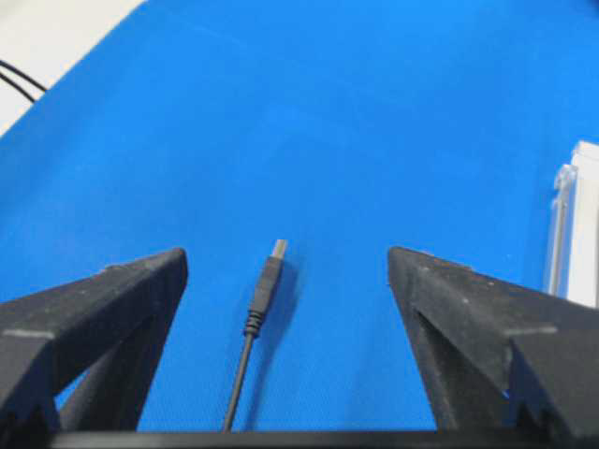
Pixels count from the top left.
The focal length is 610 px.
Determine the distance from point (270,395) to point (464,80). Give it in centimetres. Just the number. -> 24.0
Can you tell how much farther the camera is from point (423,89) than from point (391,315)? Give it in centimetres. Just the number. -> 10.3
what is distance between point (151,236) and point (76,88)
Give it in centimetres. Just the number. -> 11.0
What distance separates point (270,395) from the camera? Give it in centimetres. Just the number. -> 23.7
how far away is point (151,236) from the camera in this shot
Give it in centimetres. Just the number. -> 27.7
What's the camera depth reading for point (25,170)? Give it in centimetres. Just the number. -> 29.3
